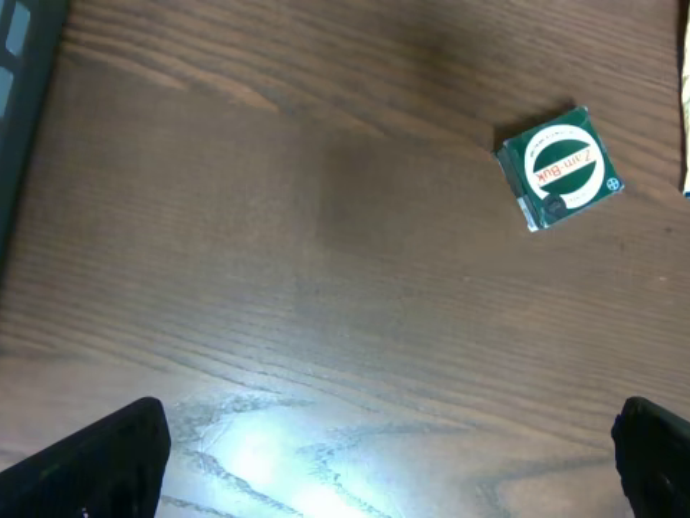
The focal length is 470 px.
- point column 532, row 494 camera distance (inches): 12.0
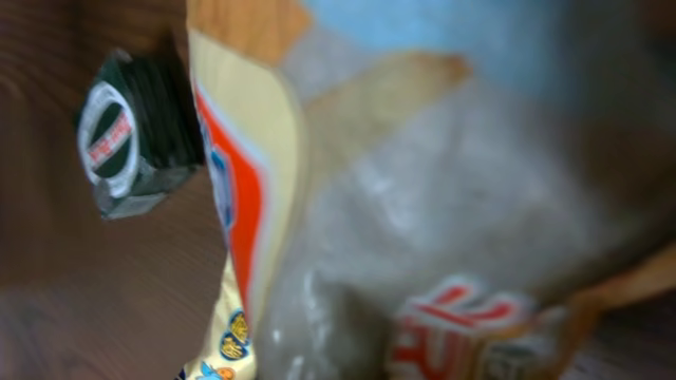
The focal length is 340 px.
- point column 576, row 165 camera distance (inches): 3.2
